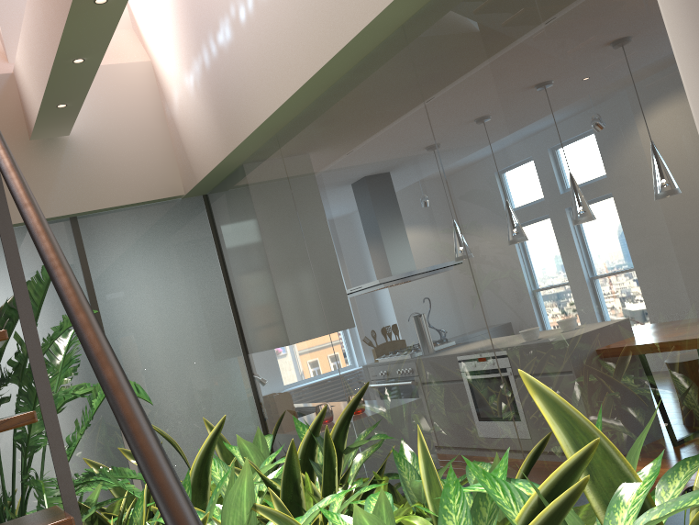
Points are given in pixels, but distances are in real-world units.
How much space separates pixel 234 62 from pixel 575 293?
207 cm

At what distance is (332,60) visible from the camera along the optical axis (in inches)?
115

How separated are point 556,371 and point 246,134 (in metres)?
1.93

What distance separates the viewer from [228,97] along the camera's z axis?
383 centimetres

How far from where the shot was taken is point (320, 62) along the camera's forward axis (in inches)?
118

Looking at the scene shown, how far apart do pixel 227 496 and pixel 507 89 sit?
139cm

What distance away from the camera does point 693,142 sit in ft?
6.07

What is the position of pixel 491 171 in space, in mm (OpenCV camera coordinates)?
(437, -281, 2498)

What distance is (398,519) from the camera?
2.53 m

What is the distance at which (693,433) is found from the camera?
2032 millimetres

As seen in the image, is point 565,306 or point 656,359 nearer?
point 656,359

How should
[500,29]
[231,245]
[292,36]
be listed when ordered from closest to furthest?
[500,29] < [292,36] < [231,245]

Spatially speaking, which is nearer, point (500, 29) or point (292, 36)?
point (500, 29)

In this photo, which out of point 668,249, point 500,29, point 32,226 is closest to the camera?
point 32,226

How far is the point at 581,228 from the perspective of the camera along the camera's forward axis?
222 cm

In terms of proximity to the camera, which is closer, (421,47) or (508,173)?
(508,173)

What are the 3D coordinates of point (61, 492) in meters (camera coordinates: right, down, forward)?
(-0.46, 0.37, 1.33)

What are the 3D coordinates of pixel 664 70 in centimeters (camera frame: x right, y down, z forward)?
(73, -45, 188)

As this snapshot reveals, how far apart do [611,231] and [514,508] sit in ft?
2.81

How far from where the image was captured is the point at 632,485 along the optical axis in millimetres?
1599

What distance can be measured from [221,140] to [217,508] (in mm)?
1734

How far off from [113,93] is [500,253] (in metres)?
2.92

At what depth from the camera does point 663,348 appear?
205 centimetres
